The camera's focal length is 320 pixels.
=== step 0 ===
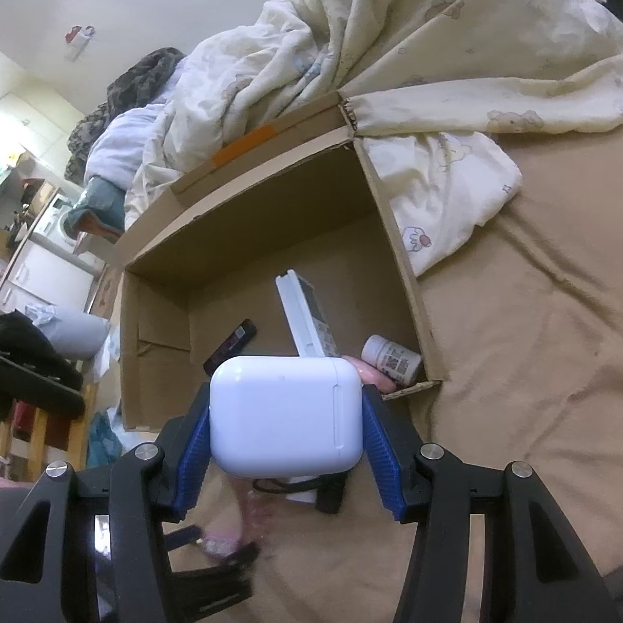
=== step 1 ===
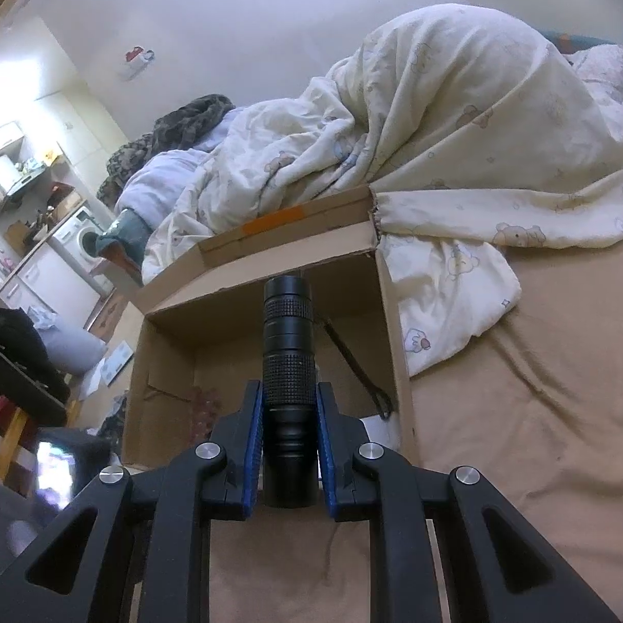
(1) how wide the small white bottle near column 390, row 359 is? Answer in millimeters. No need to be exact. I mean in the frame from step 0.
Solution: Approx. 27 millimetres.
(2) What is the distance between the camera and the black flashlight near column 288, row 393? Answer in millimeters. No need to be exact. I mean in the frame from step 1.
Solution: Approx. 110 millimetres.
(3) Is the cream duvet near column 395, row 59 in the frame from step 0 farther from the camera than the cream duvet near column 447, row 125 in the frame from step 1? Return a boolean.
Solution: False
